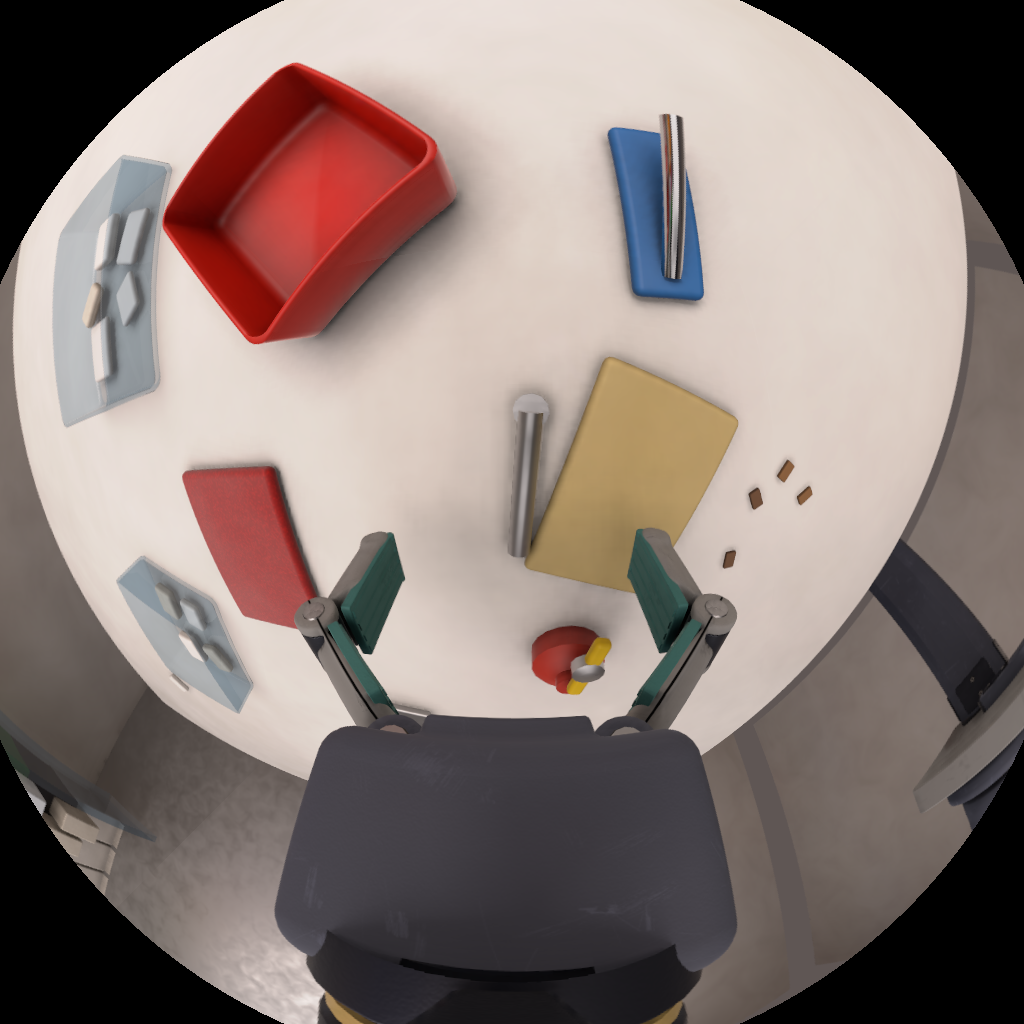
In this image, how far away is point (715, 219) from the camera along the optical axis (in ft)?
0.315

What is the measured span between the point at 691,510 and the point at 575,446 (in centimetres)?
7.5

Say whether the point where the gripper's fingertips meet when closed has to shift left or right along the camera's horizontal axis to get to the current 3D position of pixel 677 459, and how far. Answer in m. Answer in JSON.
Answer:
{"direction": "right", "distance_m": 0.080}

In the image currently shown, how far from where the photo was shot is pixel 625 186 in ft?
0.292

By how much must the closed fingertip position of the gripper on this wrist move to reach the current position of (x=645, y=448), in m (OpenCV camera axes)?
(0.062, -0.047, 0.014)

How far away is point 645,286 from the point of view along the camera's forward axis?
112 millimetres

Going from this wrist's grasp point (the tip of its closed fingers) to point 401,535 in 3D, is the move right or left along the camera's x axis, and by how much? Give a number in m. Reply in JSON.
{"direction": "left", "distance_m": 0.064}

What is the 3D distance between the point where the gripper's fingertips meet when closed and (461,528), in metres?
0.056

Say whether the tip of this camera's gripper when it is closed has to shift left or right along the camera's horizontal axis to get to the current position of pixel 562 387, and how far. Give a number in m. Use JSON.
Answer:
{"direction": "right", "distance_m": 0.022}

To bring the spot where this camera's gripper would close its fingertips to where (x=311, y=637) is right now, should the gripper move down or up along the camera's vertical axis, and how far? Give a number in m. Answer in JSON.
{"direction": "down", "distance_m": 0.021}

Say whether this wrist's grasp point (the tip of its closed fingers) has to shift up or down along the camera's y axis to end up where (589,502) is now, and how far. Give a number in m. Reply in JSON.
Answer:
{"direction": "up", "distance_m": 0.022}

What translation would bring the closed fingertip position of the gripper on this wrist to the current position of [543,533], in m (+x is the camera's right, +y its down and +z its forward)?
(0.015, -0.006, 0.038)

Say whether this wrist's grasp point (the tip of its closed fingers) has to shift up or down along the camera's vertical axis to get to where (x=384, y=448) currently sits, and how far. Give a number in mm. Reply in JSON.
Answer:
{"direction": "up", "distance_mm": 49}

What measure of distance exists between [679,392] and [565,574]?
0.114 m

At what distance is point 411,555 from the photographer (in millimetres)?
192

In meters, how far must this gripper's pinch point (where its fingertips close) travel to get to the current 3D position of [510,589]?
0.075

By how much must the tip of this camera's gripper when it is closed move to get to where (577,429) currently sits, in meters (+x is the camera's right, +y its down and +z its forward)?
(0.029, -0.055, 0.015)

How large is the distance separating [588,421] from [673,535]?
8.2 cm

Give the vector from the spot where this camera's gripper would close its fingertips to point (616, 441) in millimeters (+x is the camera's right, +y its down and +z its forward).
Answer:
(47, -50, 13)

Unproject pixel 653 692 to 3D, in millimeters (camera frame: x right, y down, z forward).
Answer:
(33, 42, 66)
